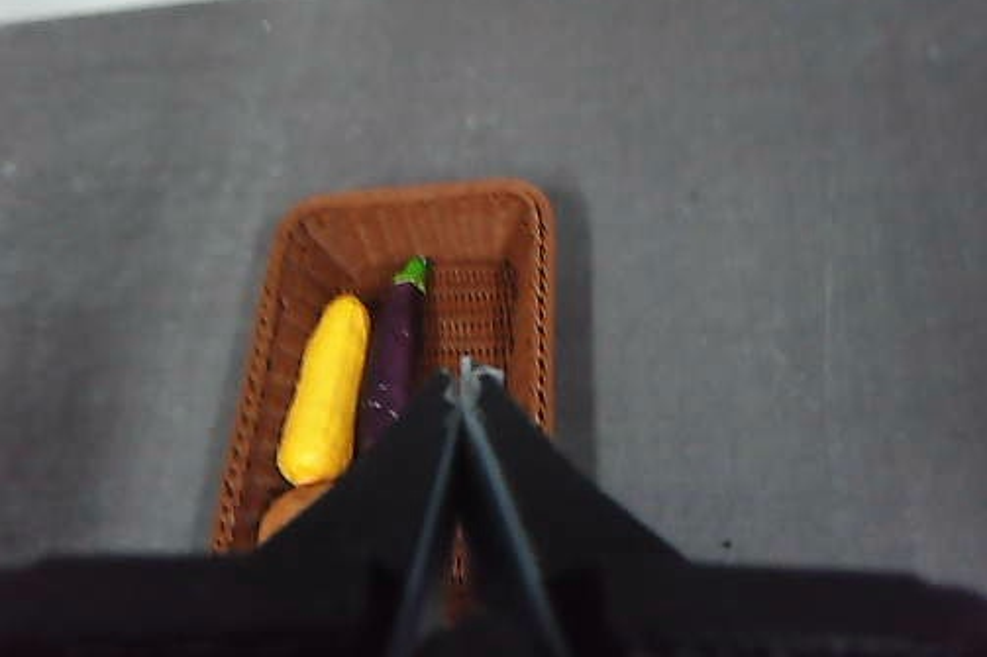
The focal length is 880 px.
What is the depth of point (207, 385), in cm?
62.4
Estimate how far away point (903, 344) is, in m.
0.549
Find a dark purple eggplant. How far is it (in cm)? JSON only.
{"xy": [401, 312], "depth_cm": 57.7}
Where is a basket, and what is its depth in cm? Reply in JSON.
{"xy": [487, 232], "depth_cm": 61.3}
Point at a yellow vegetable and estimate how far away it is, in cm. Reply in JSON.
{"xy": [318, 438], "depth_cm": 52.7}
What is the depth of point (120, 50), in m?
0.841
